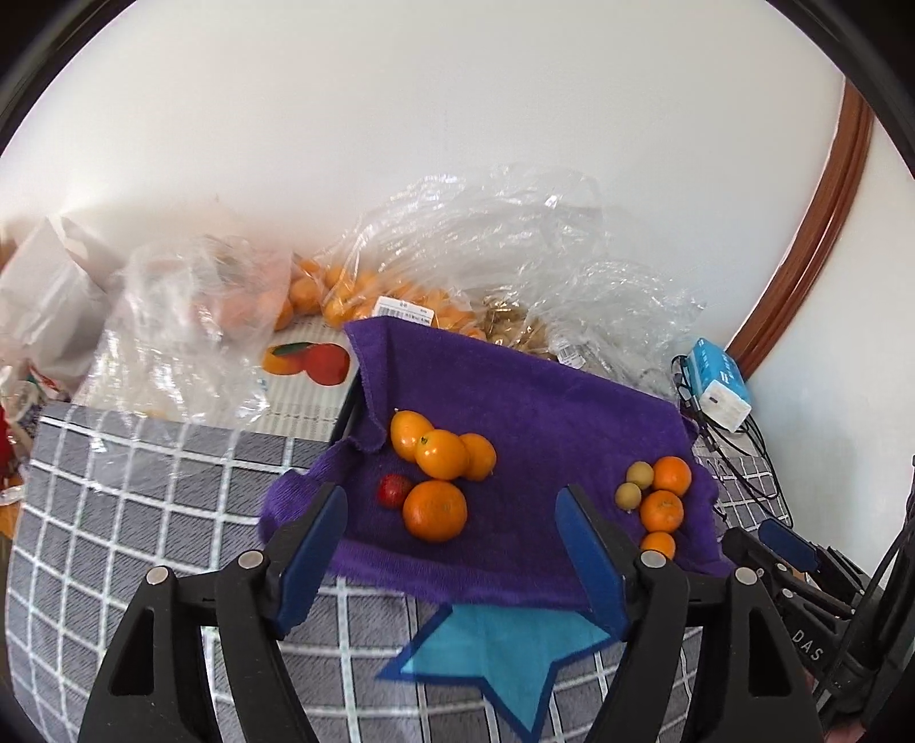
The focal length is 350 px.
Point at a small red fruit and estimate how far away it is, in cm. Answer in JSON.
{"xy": [395, 488], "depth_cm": 21.3}
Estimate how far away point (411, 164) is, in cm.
30.9
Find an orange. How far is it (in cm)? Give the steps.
Location: (433, 512)
Edges: (403, 505), (467, 517)
Size in the image = √((467 - 403)² + (517 - 505)²) = 65 px
Actual size ≈ 3.9 cm
Distance from the camera = focal length × actual size / size in the image = 350 × 3.9 / 65 = 21.0 cm
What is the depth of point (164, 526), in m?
0.161
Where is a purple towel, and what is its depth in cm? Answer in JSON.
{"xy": [557, 424], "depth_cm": 31.7}
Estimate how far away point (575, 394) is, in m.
0.333
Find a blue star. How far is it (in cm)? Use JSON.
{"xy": [513, 654], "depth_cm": 17.7}
